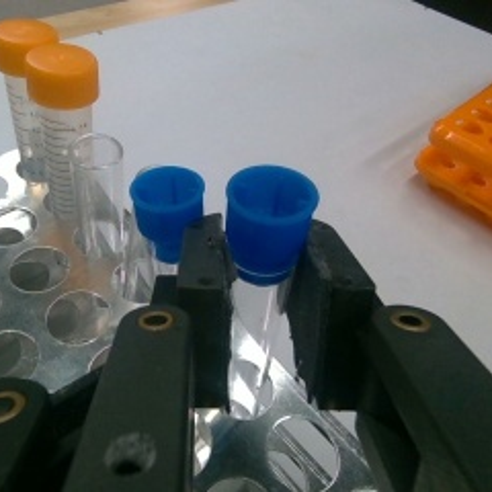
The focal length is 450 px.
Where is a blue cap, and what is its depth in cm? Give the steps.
Pixel: (273, 199)
Edges: (245, 279), (281, 166)
Apparent size = √((281 − 245)² + (279 − 166)²) = 119 px
True size ≈ 2.5 cm
Distance from the camera = focal length × true size ÷ apparent size = 450 × 2.5 ÷ 119 = 9.5 cm
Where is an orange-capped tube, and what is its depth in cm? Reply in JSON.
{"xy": [62, 78], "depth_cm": 12.5}
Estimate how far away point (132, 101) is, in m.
0.35
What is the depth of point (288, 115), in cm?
36.0
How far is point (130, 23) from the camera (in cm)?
48.9
